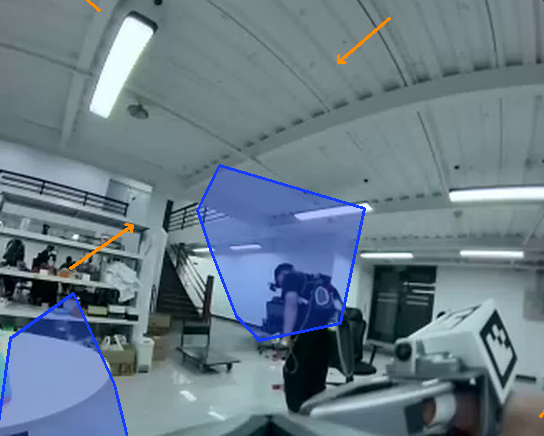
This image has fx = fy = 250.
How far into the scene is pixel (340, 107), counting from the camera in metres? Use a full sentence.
Along the camera's viewing axis, pixel (340, 107) is 2.38 m out.
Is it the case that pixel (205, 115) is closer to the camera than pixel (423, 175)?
yep
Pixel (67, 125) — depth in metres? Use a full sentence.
The camera sees pixel (67, 125) at a depth of 2.47 m.
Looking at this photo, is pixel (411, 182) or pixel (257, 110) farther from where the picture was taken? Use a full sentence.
Measured from the camera, the farther of pixel (411, 182) and pixel (257, 110) is pixel (411, 182).
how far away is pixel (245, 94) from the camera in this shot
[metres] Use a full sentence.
Pixel (245, 94) lies at roughly 2.38 m from the camera.
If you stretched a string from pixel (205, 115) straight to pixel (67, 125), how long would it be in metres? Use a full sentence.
Taking depth into account, pixel (205, 115) and pixel (67, 125) are 1.61 m apart.
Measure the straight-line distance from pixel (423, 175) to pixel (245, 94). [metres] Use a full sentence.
Going straight from pixel (423, 175) to pixel (245, 94) covers 2.38 m.
